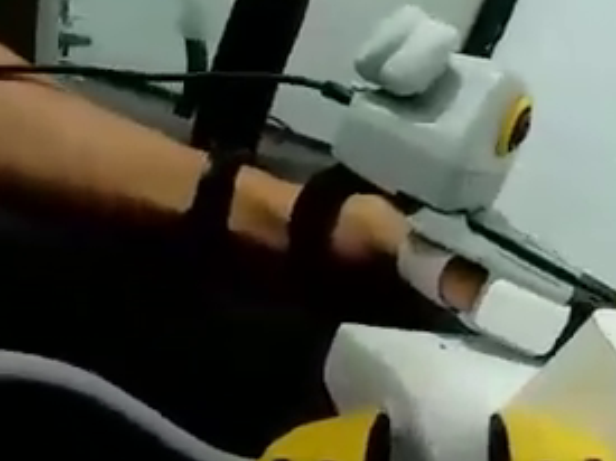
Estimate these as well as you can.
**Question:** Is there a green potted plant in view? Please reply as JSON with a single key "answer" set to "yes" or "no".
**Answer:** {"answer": "no"}

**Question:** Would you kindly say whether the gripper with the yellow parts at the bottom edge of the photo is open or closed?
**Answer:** The gripper looks open, with a gap between its yellow parts.

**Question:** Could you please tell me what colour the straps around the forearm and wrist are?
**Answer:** The straps are black.

**Question:** Any idea how far point (471, 390) is from the spot at pixel (449, 444)?
**Answer:** 3.0 cm

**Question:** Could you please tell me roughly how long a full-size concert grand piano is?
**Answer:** A full-size concert grand piano is roughly 2.7 metres (about 9 feet) long.

